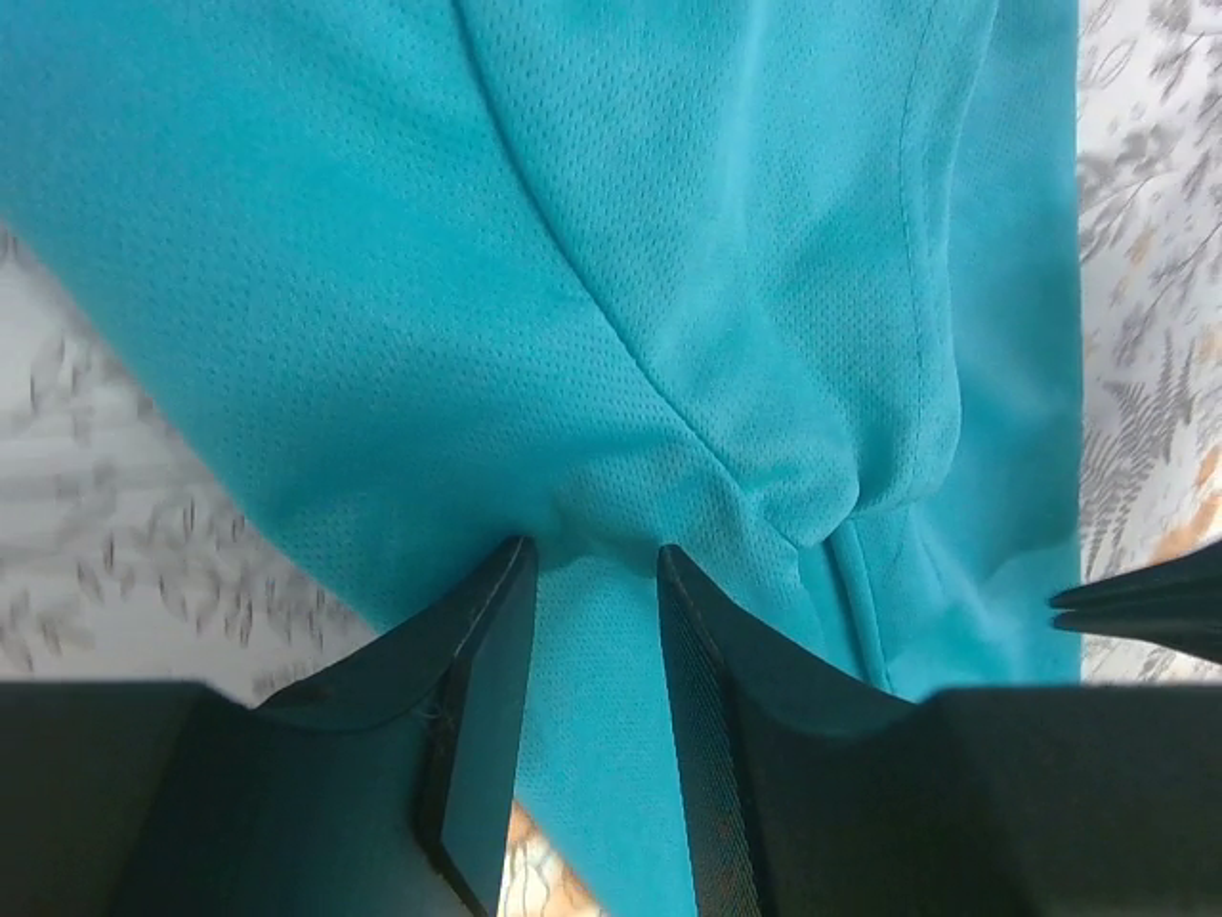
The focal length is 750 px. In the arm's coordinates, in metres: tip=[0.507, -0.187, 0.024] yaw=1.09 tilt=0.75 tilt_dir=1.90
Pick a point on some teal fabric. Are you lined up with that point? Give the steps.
Teal fabric: at (608, 281)
Where the gripper would land if it went straight down: (575, 546)
Error right in the picture ≈ 0.005 m
Error up in the picture ≈ 0.052 m
Picture right, in the arm's axes = (cos(yaw), sin(yaw)) = (cos(1.09), sin(1.09)) = (0.462, 0.887)
Picture up, in the arm's axes = (-sin(yaw), cos(yaw)) = (-0.887, 0.462)
Move = error right · picture right + error up · picture up = 0.005 · (0.462, 0.887) + 0.052 · (-0.887, 0.462) = (-0.044, 0.028) m
Goal = tip + move = (0.507, -0.187) + (-0.044, 0.028) = (0.463, -0.159) m
Distance to move = √((-0.044)² + 0.028²) = 0.052 m
Lined up (within 0.02 m)? 0.052 ≥ 0.02, so no
